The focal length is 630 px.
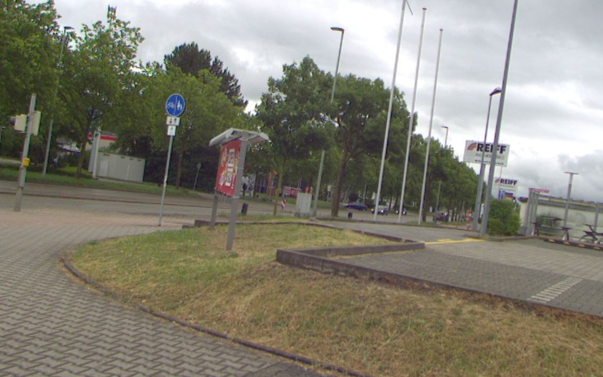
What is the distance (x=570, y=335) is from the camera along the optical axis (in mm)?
5158

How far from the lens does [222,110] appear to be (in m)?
58.0

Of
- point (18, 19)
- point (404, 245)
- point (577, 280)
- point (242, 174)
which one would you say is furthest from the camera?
point (18, 19)

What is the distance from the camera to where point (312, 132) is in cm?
2860

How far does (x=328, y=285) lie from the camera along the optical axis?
6.30 metres

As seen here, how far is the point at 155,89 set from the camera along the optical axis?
49.2 metres

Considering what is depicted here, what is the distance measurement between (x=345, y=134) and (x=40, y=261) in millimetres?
30574

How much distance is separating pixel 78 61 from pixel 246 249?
40.0 metres

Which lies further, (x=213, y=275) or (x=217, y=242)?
(x=217, y=242)

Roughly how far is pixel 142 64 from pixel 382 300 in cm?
4711

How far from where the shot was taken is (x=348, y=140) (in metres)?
37.4

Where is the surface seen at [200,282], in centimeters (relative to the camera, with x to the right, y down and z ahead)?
(-113, 101, 701)

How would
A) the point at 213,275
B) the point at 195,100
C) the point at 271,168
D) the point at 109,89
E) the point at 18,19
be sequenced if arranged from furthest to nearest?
the point at 271,168
the point at 195,100
the point at 109,89
the point at 18,19
the point at 213,275

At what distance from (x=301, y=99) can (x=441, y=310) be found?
989 inches

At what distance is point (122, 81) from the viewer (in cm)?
4613

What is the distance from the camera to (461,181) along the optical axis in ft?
196

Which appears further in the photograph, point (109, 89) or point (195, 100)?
point (195, 100)

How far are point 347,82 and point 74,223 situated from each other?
82.1ft

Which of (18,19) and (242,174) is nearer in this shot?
(242,174)

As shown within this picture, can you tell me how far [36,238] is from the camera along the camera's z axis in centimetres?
1083

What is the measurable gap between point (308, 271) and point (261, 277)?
1.67ft

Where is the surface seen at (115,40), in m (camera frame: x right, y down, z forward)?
(-13.95, -10.65, 47.11)

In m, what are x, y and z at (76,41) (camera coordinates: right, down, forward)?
(-16.56, -10.39, 46.14)
